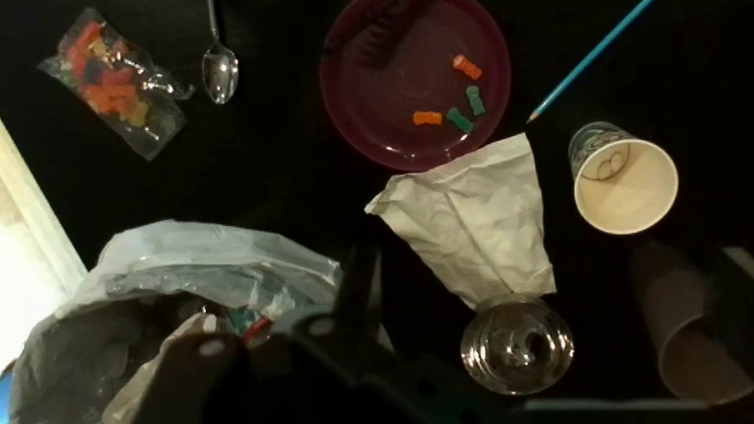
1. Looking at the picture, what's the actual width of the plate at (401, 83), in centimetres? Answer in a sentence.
The span of the plate at (401, 83) from edge to edge is 18.6 centimetres.
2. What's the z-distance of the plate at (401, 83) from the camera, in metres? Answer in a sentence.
The camera sees the plate at (401, 83) at a depth of 0.615 metres.
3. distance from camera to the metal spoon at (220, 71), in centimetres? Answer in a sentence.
The range from the camera to the metal spoon at (220, 71) is 60.5 centimetres.
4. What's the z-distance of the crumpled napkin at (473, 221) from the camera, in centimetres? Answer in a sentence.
From the viewpoint of this photo, the crumpled napkin at (473, 221) is 66.0 centimetres away.
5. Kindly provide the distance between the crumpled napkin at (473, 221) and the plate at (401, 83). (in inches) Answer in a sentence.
A string stretched from the crumpled napkin at (473, 221) to the plate at (401, 83) would measure 6.5 inches.
